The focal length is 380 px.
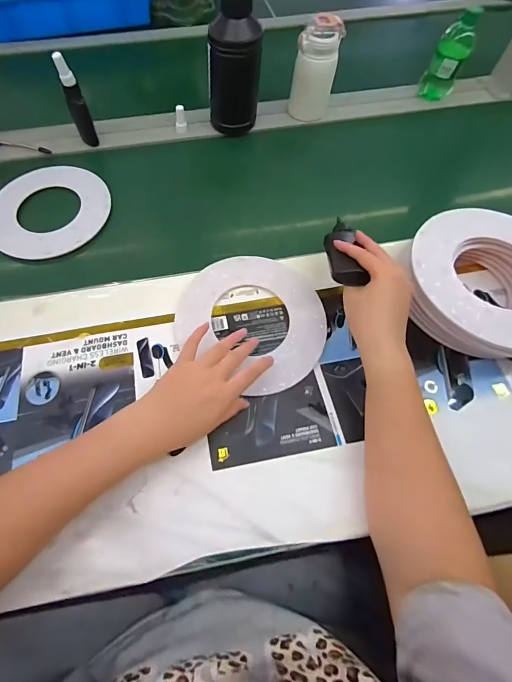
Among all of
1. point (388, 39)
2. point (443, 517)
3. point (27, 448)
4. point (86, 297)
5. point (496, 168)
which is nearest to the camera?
point (443, 517)

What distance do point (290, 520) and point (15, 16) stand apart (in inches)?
43.87

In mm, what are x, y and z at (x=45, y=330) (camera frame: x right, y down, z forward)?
(-282, -16, 482)

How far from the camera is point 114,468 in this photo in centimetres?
37.2

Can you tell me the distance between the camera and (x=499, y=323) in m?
0.449

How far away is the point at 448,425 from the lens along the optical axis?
0.480 metres

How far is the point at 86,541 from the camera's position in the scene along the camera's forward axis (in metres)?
0.408

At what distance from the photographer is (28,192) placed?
55.5 cm

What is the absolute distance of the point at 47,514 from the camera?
13.59 inches

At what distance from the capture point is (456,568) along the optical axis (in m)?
0.377

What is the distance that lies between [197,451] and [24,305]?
0.300 meters

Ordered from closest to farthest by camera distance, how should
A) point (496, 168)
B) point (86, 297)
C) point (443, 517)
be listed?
point (443, 517)
point (86, 297)
point (496, 168)

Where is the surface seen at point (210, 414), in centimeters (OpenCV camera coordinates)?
(-5.0, 7.2, 40.8)

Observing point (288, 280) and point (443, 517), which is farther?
point (288, 280)

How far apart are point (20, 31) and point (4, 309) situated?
754 millimetres

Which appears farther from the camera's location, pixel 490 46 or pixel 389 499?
pixel 490 46

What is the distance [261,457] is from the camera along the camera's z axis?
0.453m

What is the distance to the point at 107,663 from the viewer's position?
43.4 cm

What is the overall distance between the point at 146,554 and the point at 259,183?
72.9 cm

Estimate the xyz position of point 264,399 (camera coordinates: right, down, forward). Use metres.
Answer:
(0.007, 0.064, 0.473)

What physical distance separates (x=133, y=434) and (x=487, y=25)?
4.541 feet

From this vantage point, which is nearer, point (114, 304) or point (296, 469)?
point (296, 469)

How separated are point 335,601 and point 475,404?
0.911 feet
